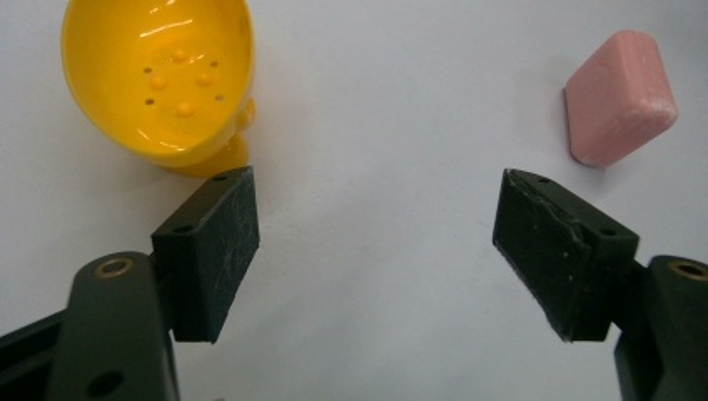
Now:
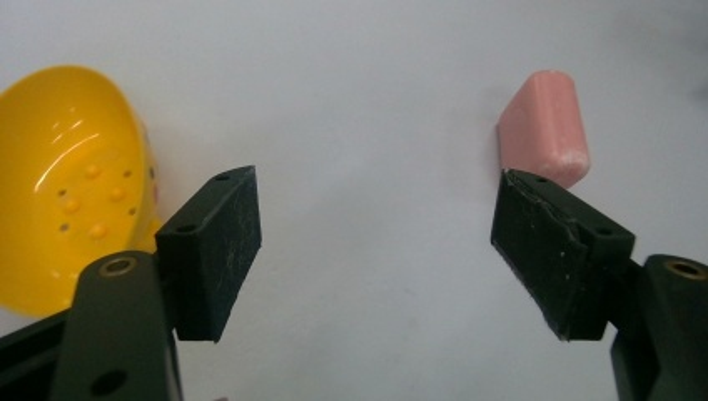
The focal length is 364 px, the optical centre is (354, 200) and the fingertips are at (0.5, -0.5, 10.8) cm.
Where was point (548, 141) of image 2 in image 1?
[636, 89]
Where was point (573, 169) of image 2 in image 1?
[662, 117]
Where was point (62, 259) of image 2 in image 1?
[148, 129]
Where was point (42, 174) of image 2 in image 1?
[130, 48]
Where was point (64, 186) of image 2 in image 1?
[150, 65]
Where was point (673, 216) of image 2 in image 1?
out of view
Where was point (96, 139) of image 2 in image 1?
[187, 25]
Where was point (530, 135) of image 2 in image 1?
[612, 87]
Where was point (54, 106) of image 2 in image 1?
out of view
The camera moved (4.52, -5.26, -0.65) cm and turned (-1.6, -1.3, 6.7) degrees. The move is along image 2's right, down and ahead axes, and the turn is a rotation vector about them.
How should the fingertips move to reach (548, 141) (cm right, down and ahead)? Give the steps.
In image 1: (636, 89)
Lens distortion: small
Without the rotation = (636, 89) rotated by (1.6, 1.3, -6.7) degrees = (636, 42)
Parallax in y = 42 - 141 = -99 px
Pixels from centre = 42 - 200 = -158 px
Depth = (focal length * move down - pixels from centre * move ahead) / parallax = (364 * (-5.26) - (-158) * (-0.65)) / (-99) = (-1914.64 - 102.7) / (-99) = -2017.34 / (-99) = 20.4 cm
Right of the camera = (x - centre x) * depth / focal length = (548 - 354) * 20.4 / 364 = 10.9 cm
Down from the camera = (y - centre y) * depth / focal length = (141 - 200) * 20.4 / 364 = -3.3 cm
Offset = (right, down, depth) - fingertips = (10.9, -3.3, 20.4) - (0.5, -0.5, 10.8) = (10.4, -2.8, 9.6) cm
Between the fingers? no
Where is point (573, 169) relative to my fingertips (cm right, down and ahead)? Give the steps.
In image 1: (662, 117)
Lens distortion: small
Without the rotation = (662, 117) rotated by (1.6, 1.3, -6.7) degrees = (666, 68)
Parallax in y = 68 - 169 = -101 px
Pixels from centre = 68 - 200 = -132 px
Depth = (focal length * move down - pixels from centre * move ahead) / parallax = (364 * (-5.26) - (-132) * (-0.65)) / (-101) = (-1914.64 - 85.8) / (-101) = -2000.44 / (-101) = 19.8 cm
Right of the camera = (x - centre x) * depth / focal length = (573 - 354) * 19.8 / 364 = 11.9 cm
Down from the camera = (y - centre y) * depth / focal length = (169 - 200) * 19.8 / 364 = -1.7 cm
Offset = (right, down, depth) - fingertips = (11.9, -1.7, 19.8) - (0.5, -0.5, 10.8) = (11.4, -1.2, 9.0) cm
Between the fingers? no
